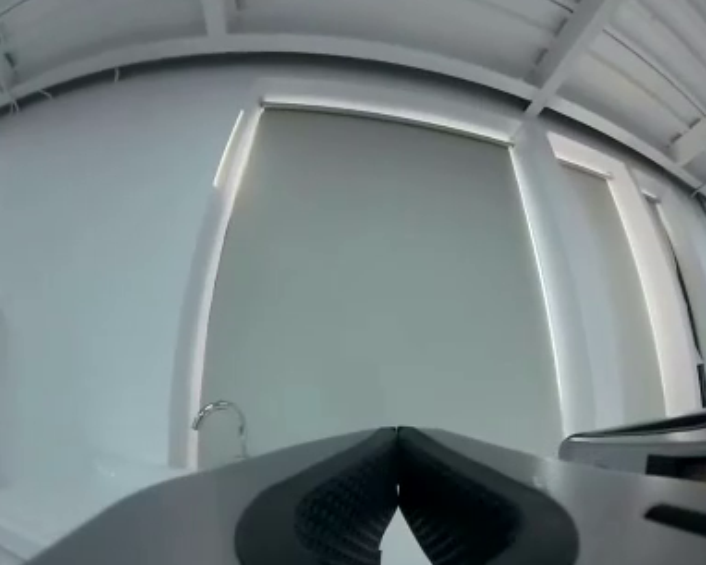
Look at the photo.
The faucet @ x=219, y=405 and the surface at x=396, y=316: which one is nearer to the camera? The faucet @ x=219, y=405
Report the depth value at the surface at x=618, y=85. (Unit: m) 1.169 metres
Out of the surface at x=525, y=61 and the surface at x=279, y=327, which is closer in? The surface at x=279, y=327
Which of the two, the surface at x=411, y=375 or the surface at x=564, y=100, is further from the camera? The surface at x=564, y=100
